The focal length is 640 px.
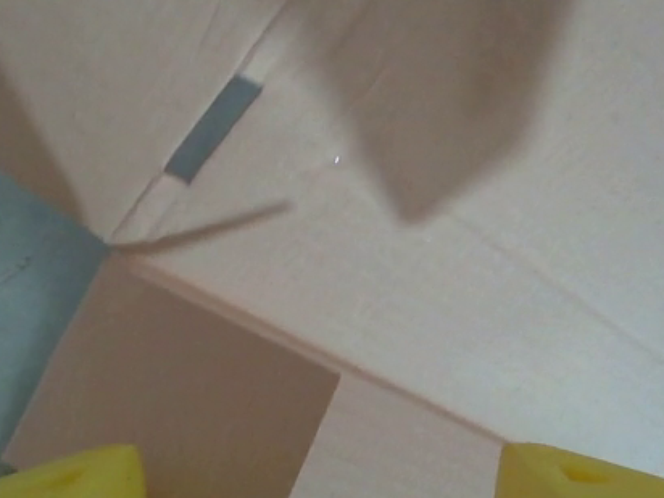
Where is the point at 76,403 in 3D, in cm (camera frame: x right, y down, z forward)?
(-4.1, 2.5, 10.1)

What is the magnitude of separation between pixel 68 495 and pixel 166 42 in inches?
2.37

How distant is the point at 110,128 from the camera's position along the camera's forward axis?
9.5cm

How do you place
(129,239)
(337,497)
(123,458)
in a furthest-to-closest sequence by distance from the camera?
(337,497), (129,239), (123,458)

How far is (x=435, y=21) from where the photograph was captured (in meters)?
0.09

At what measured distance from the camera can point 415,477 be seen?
0.15 metres

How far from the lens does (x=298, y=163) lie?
0.327 feet

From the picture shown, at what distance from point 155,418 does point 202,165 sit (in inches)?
1.58

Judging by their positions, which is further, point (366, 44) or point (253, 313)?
point (253, 313)

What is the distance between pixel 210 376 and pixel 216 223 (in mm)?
25

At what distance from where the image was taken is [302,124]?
96 mm

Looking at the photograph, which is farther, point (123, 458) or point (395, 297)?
point (395, 297)

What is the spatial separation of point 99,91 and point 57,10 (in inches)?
0.48

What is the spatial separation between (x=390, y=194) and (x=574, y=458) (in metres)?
0.05

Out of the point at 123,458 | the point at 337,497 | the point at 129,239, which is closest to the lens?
the point at 123,458

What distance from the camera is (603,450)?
0.512 feet

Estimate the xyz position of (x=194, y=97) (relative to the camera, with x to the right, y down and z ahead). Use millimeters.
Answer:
(-20, -22, 92)

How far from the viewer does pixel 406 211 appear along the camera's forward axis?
107 millimetres

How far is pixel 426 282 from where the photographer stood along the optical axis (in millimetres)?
117

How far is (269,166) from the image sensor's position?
100mm

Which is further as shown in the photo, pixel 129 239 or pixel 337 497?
pixel 337 497

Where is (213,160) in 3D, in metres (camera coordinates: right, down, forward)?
(-0.019, -0.014, 0.098)

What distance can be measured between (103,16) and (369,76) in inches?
1.50
